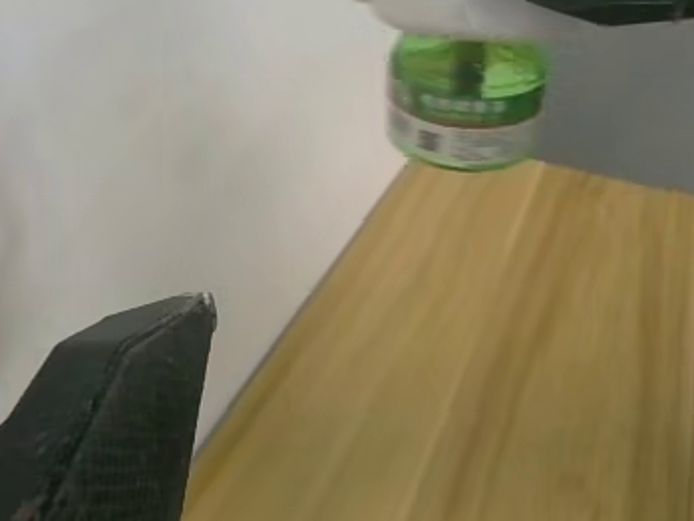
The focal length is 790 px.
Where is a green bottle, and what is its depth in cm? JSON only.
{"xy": [468, 98], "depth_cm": 18.7}
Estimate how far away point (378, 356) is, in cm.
42.0
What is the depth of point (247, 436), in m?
0.37
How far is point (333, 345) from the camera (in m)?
0.43
